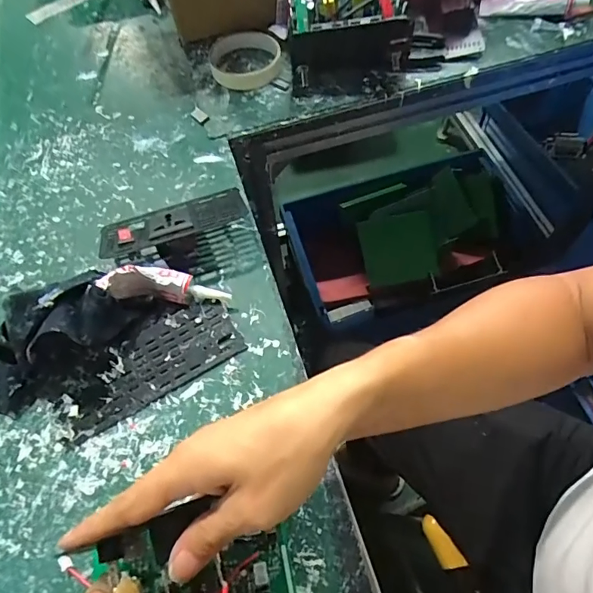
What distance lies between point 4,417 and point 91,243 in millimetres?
168

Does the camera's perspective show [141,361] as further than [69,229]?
No

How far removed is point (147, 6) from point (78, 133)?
0.248m

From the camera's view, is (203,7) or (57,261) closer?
(57,261)

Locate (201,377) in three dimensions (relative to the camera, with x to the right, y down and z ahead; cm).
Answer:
(-7.7, 6.5, 35.9)

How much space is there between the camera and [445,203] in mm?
1027

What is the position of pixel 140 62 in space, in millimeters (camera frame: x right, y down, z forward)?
(-198, -296, 561)

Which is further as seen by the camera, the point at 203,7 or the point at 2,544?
the point at 203,7

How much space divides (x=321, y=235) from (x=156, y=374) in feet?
2.430

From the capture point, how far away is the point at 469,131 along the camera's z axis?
1266mm

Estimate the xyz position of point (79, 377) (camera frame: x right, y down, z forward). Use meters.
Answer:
(-0.177, 0.066, 0.362)

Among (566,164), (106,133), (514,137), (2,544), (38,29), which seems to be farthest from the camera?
(566,164)

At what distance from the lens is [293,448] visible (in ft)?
0.744

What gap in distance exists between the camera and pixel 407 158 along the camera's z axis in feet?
4.744

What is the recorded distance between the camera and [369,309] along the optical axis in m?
1.000

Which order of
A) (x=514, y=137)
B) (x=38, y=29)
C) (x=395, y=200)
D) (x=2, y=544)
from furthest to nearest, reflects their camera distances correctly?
(x=514, y=137), (x=395, y=200), (x=38, y=29), (x=2, y=544)

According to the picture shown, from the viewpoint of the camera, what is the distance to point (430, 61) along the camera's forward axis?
52.1 cm

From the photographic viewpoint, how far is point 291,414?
0.235 metres

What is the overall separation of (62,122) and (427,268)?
830 mm

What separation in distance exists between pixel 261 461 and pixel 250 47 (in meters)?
0.503

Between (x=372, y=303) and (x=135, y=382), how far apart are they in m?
0.729

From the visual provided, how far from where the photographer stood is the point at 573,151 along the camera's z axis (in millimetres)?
1276

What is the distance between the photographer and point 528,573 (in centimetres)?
40.6
